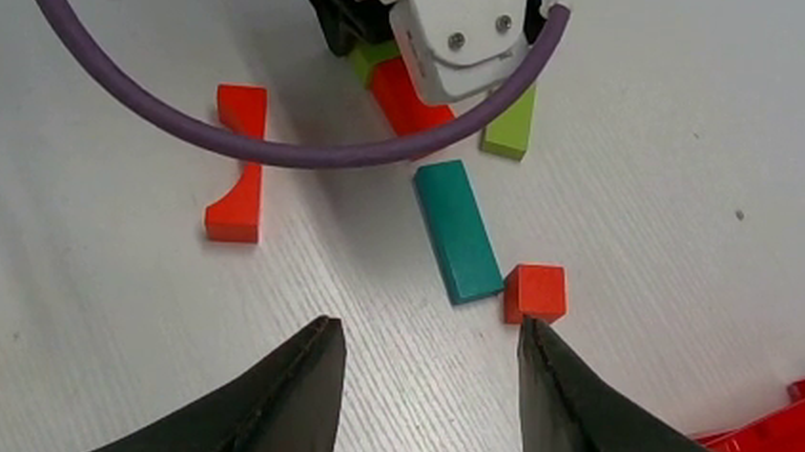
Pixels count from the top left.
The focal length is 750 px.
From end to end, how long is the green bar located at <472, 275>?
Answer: It measures roughly 7.5 cm.
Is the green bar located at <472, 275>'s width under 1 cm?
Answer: no
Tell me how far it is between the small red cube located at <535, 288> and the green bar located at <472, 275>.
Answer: Estimated: 3.3 cm.
